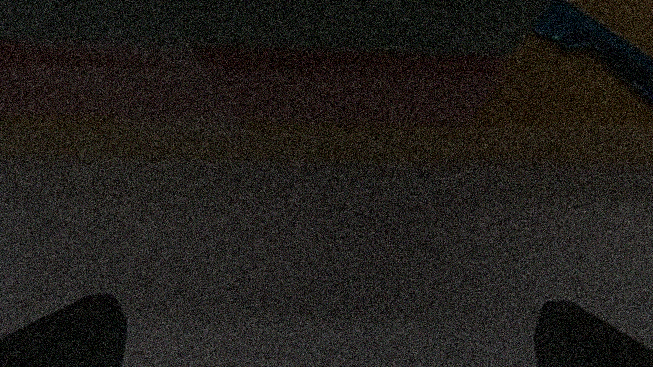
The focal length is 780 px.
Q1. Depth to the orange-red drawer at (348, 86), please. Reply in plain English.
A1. 209 millimeters from the camera.

